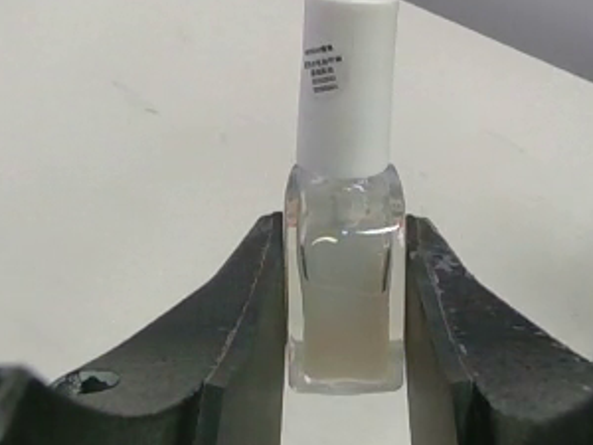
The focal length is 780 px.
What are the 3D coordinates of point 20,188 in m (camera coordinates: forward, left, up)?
(0.611, 0.210, 0.027)

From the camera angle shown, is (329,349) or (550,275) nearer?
(329,349)

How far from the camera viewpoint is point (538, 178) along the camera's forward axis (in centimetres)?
68.4

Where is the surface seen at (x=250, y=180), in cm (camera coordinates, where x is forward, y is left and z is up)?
(64.3, 3.7, 3.5)

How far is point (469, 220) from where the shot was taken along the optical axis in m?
0.646

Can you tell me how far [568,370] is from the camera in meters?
0.078

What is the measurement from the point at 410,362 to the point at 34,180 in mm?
544

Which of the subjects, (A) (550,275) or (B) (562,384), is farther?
(A) (550,275)

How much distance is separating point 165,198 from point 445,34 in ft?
1.167

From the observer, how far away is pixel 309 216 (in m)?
0.129

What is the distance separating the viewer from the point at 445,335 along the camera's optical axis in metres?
0.091

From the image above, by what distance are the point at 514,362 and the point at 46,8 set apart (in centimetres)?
74.1

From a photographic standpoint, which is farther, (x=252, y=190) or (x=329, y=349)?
(x=252, y=190)

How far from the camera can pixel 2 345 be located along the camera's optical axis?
535 mm

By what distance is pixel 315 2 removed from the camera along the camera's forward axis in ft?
0.410

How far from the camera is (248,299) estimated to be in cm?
10.4

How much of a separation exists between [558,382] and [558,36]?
818 mm

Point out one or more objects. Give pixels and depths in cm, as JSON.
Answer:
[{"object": "bottle", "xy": [348, 208], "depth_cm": 12.8}, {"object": "tall white cap", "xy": [348, 78], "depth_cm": 12.5}]
